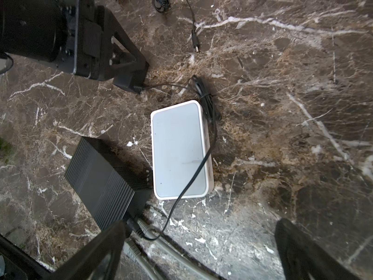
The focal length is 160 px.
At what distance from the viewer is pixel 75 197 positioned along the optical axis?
0.930 ft

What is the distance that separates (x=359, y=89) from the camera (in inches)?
5.27

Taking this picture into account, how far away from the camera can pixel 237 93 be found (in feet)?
0.607

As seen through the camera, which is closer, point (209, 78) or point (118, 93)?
point (209, 78)

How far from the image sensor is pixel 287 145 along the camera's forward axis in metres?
0.155

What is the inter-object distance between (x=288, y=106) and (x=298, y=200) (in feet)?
0.297

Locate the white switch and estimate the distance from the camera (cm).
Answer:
(179,150), 18.4 cm

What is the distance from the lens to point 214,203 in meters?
0.180

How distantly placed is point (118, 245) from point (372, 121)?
22.4 centimetres

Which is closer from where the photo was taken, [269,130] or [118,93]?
[269,130]

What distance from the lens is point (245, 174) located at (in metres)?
0.169

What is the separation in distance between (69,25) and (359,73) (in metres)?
0.275

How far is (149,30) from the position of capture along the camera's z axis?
0.264 m

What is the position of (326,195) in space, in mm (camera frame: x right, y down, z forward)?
(131, 49, 135)

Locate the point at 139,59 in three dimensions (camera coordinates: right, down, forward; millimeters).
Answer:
(-63, -105, 224)

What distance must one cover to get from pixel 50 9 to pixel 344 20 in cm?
28.0

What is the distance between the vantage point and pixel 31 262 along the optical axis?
12.16 inches

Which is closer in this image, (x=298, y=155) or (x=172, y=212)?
(x=298, y=155)
